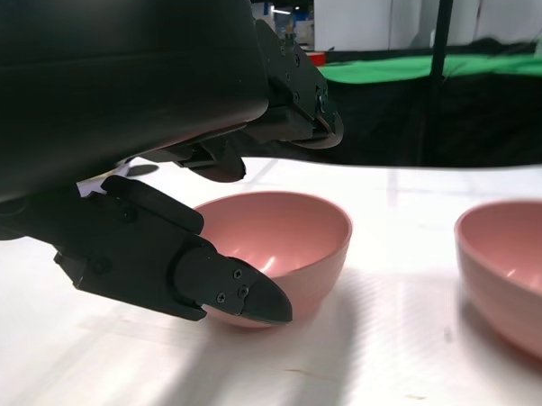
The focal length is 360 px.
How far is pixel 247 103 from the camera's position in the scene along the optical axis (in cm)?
8.8

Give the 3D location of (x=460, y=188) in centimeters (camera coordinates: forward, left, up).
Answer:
(42.0, -22.6, 1.7)

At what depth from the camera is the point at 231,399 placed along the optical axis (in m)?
0.181

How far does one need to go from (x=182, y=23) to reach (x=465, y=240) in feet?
0.713

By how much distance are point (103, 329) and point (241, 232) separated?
112 millimetres

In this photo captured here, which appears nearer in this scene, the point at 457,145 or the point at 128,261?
the point at 128,261

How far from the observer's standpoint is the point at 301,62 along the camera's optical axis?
12.9cm

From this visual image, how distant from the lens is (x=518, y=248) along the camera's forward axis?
24.6 centimetres

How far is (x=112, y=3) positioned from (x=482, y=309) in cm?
22.6

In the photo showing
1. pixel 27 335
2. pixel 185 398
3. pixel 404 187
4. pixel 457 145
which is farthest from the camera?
pixel 457 145

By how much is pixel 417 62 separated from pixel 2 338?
896mm

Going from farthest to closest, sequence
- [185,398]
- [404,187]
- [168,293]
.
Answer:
[404,187] > [185,398] > [168,293]

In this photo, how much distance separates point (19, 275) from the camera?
30.4 cm

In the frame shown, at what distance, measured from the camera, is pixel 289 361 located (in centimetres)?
20.0

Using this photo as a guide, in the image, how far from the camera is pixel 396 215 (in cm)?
36.4

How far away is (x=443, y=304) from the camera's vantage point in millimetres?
235

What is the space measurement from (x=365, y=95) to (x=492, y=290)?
0.625 metres

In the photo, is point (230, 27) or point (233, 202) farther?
point (233, 202)

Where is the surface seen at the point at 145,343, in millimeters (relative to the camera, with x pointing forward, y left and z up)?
(221, 78, -87)

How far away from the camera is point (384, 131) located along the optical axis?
0.745 metres

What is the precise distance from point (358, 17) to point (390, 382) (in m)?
2.001

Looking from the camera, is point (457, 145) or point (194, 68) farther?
point (457, 145)

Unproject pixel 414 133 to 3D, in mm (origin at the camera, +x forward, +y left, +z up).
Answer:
(733, -297, 144)
